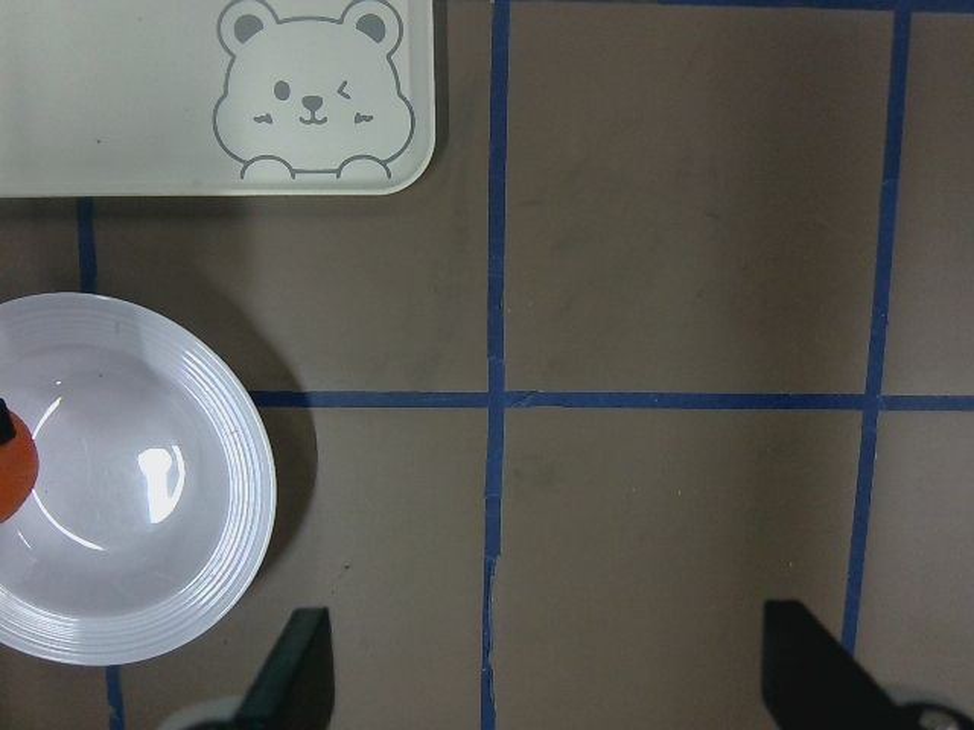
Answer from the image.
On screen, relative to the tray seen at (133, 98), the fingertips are lower.
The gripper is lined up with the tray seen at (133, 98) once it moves 21.8 centimeters left and 18.3 centimeters up.
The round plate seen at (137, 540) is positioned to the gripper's left.
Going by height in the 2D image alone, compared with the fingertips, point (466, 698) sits lower.
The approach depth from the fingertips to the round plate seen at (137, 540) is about 27.3 centimeters.
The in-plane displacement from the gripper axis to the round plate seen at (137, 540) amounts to 23.3 centimeters left and 8.3 centimeters down.
